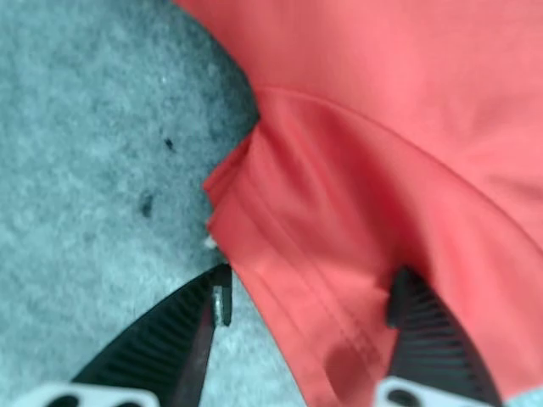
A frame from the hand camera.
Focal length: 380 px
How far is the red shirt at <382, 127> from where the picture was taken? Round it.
Depth: 10 cm.
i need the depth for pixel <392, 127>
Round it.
Roughly 10 cm from the viewpoint.
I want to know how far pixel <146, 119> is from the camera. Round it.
11 cm or so.
